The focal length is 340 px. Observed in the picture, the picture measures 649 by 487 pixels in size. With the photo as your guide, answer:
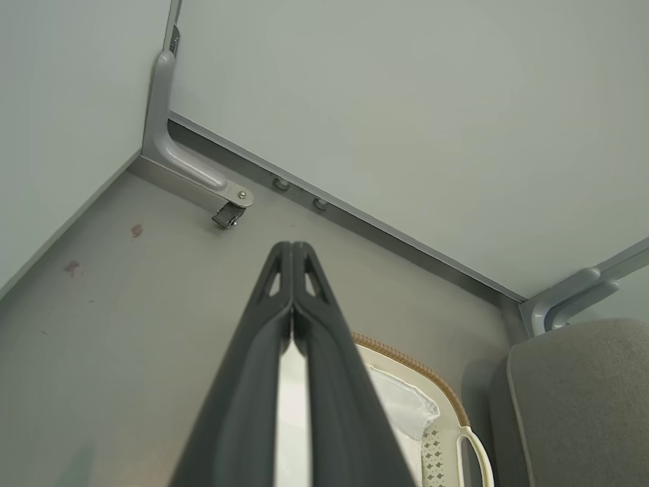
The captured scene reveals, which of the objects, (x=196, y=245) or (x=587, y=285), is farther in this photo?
(x=587, y=285)

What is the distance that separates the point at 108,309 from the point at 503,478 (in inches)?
25.89

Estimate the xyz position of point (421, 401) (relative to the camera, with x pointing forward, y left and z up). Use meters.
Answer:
(0.493, -0.133, -0.217)

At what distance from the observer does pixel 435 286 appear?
85.3 cm

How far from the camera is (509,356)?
2.153 feet

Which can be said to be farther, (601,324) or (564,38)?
(601,324)

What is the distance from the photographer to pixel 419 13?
1.576 ft

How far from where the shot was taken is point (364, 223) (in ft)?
2.823

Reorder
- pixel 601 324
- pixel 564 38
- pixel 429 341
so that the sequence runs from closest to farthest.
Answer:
1. pixel 564 38
2. pixel 601 324
3. pixel 429 341

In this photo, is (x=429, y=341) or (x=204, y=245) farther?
(x=429, y=341)

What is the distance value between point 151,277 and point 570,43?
694mm

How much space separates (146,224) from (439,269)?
27.26 inches

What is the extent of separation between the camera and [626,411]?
0.461m

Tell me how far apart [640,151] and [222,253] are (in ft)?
2.350

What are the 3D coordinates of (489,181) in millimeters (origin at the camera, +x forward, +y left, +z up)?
(664, -304, 115)

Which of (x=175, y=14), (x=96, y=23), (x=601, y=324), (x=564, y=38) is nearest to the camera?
(x=96, y=23)

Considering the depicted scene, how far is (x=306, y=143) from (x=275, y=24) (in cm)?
20.5

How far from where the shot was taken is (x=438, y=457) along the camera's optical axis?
471 mm

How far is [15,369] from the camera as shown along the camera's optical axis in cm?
35.9

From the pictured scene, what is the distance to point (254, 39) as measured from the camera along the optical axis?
52.0 cm

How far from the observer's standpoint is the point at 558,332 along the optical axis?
0.606 m

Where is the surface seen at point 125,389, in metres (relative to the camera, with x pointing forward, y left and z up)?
(0.409, 0.252, -0.187)

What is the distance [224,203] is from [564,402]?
625 mm
